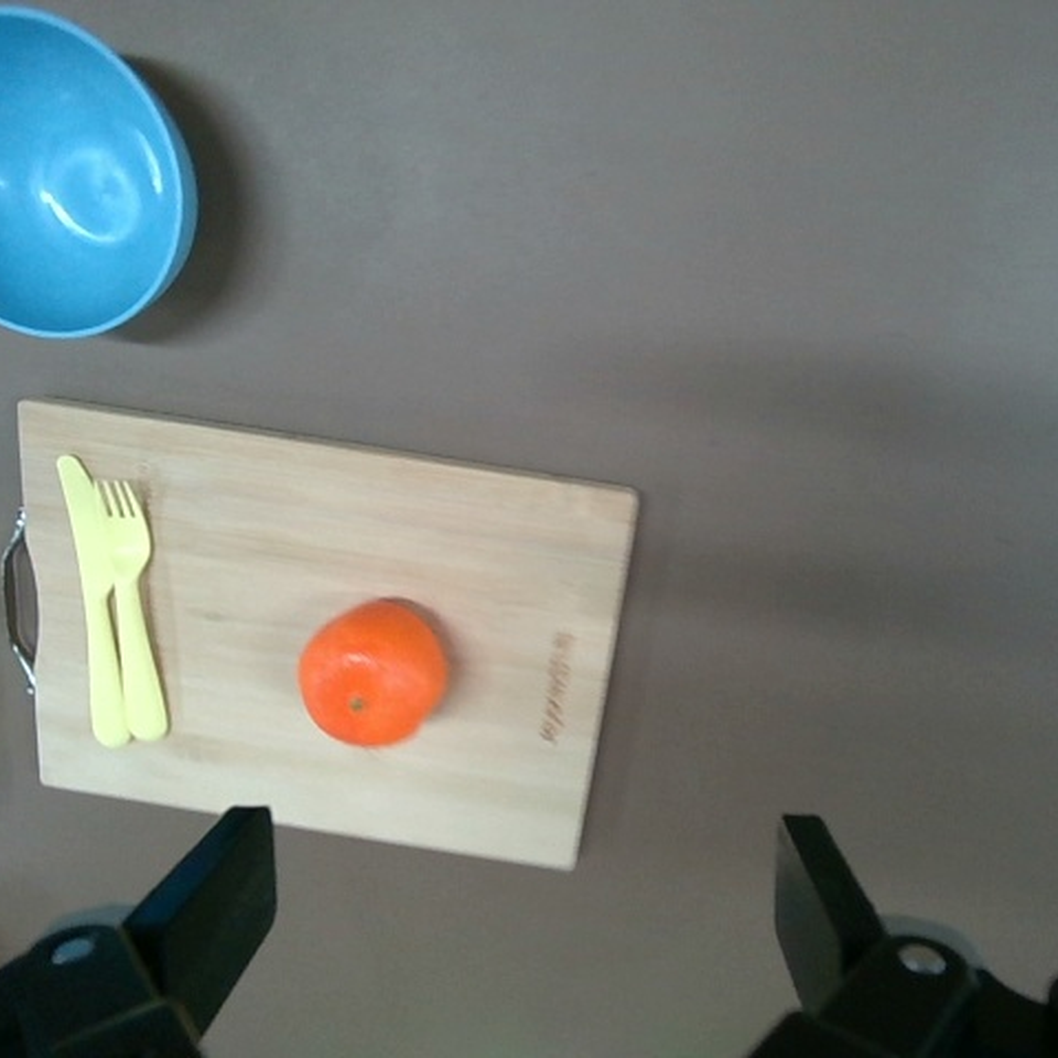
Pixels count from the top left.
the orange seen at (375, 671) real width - 7.5 cm.
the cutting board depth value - 46.0 cm.
